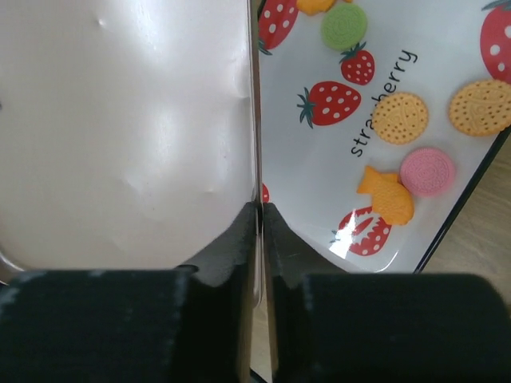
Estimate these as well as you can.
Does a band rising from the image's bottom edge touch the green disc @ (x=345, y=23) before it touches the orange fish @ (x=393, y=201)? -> No.
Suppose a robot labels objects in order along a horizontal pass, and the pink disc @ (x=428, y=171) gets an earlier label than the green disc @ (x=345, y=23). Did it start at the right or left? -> Right.
